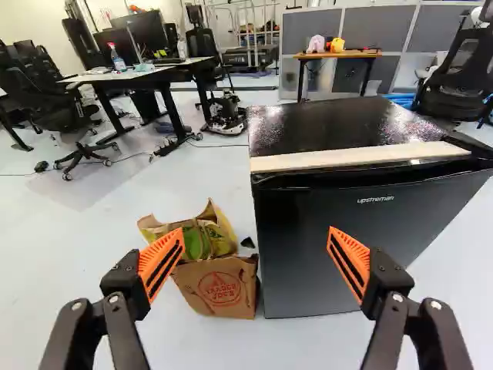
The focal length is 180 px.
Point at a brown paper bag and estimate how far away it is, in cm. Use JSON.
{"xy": [218, 287], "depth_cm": 75.2}
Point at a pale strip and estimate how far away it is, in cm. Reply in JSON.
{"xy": [432, 149], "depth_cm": 34.1}
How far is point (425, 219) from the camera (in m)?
0.392
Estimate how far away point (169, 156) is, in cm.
198.5
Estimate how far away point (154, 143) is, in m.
2.256
